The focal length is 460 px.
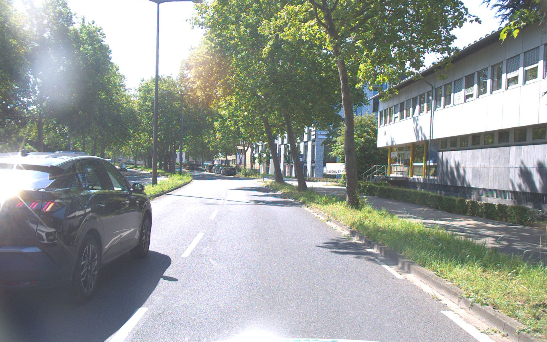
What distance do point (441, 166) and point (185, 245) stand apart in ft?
87.5

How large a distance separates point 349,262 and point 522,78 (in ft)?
61.4

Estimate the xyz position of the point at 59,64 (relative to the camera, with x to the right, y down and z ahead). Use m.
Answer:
(-21.73, -9.83, 45.63)

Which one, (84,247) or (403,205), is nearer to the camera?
(84,247)

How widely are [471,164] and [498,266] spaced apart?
22.6 metres

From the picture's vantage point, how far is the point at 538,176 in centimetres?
2171

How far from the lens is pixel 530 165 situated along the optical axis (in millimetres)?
22358

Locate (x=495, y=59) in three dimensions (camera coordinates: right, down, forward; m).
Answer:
(11.78, -5.61, 24.97)

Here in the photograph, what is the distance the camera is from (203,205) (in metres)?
18.7

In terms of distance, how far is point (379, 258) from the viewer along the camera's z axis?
331 inches

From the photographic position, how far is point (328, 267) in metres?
7.63

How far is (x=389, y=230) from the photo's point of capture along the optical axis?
10854 millimetres

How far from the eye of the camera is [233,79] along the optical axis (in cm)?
3252

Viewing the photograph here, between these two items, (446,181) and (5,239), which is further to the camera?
(446,181)

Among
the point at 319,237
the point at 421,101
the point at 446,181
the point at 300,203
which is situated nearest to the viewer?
the point at 319,237

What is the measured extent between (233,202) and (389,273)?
46.7 ft

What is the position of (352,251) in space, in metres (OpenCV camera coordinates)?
(1.49, 1.58, 9.16)

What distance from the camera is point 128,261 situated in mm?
7057

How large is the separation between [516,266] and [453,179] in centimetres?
2484

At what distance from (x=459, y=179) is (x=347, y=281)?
25441mm

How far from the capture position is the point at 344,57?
13.1 meters

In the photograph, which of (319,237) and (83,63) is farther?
(83,63)

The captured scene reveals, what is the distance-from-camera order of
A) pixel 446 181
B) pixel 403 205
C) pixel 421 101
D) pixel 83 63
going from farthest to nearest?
1. pixel 83 63
2. pixel 421 101
3. pixel 446 181
4. pixel 403 205
